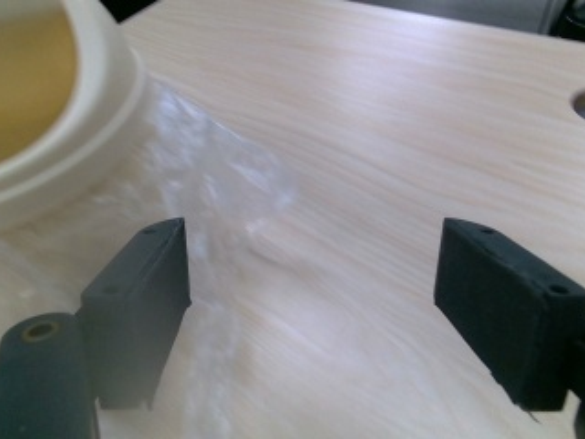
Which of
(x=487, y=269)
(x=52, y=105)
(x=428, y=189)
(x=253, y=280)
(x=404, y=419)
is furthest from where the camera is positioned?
(x=428, y=189)

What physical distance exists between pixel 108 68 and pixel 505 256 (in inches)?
6.01

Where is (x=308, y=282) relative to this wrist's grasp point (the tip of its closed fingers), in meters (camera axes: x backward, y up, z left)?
(-0.141, -0.034, -0.005)

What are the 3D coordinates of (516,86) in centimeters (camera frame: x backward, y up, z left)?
(-34.6, 11.4, -19.2)

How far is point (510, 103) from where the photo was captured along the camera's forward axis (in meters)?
0.33

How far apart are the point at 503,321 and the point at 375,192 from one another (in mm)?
218

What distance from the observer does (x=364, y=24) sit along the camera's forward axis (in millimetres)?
446

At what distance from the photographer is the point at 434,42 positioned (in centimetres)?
40.5

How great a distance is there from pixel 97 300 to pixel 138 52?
1.599 ft

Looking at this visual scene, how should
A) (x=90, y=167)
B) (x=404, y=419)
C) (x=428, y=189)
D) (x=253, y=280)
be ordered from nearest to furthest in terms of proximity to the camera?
(x=90, y=167), (x=404, y=419), (x=253, y=280), (x=428, y=189)

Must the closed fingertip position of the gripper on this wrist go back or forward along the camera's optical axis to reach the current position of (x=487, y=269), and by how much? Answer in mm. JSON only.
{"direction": "back", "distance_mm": 29}

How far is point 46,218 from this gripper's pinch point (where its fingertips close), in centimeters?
11.7

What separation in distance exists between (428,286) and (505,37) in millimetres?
295

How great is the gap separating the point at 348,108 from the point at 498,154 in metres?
0.13

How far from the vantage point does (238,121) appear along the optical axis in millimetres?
364

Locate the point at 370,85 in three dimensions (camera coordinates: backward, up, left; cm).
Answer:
(-37.4, 12.6, -7.2)

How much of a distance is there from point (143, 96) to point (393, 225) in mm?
178

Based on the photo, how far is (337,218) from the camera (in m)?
0.28

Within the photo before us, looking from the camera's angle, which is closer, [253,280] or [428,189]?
[253,280]

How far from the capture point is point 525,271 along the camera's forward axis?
0.246 feet

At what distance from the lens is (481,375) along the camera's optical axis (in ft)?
0.69

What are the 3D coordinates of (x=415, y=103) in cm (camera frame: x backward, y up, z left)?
(-35.0, 10.1, -10.7)

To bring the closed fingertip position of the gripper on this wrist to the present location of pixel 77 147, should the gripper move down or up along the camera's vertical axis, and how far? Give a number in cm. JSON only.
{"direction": "up", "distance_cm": 3.3}

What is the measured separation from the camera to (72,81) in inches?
6.76

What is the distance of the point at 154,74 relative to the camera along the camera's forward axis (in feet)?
1.43

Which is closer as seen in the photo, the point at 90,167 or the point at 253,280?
the point at 90,167
